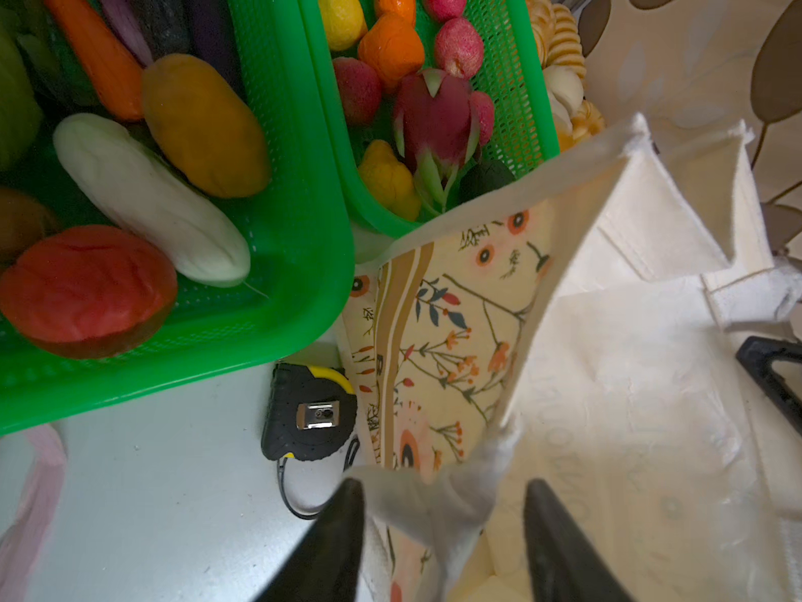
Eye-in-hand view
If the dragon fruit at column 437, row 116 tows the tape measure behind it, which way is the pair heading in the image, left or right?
Right
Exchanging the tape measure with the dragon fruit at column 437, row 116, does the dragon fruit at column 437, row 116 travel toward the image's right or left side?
Left
